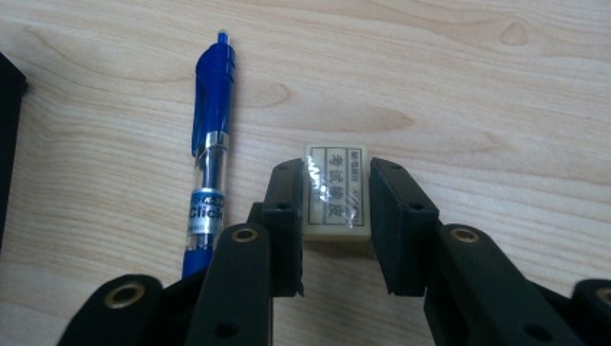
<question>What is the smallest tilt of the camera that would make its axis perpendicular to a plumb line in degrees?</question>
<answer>67</answer>
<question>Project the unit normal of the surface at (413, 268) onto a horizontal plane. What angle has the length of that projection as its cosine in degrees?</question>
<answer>48</answer>
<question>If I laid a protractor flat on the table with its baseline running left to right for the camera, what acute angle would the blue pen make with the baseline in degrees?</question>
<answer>87</answer>
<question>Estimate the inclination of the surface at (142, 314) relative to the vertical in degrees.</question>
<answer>41</answer>
